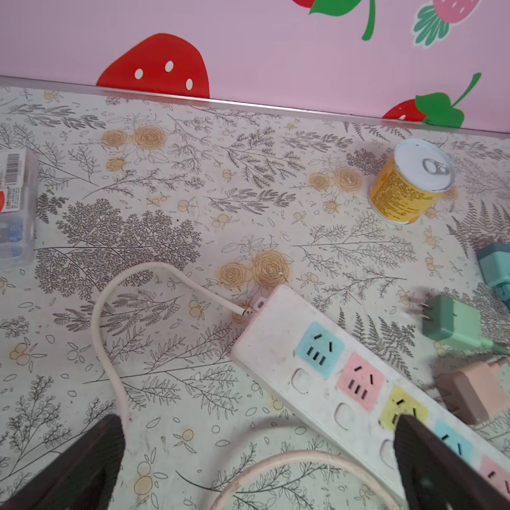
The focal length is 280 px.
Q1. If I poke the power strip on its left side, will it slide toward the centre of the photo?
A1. No

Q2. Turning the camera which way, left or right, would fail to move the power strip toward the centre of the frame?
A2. Left

